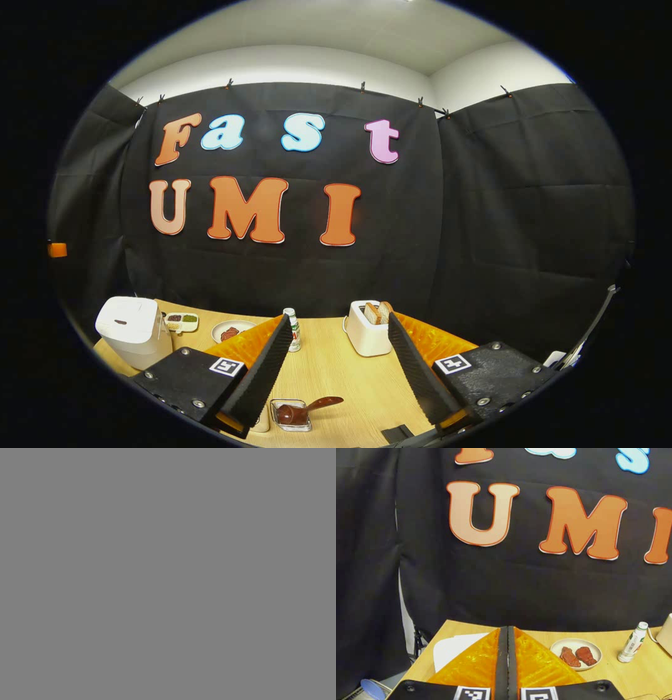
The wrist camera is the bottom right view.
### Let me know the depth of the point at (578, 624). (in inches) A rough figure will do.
The camera is 34 inches from the point at (578, 624).

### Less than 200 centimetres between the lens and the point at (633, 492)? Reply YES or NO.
YES

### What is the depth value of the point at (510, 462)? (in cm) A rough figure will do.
Approximately 69 centimetres.

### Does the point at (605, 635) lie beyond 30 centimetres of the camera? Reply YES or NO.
YES

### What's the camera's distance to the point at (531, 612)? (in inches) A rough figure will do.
Roughly 35 inches from the viewpoint.

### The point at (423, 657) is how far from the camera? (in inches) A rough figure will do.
Estimated at 23 inches.

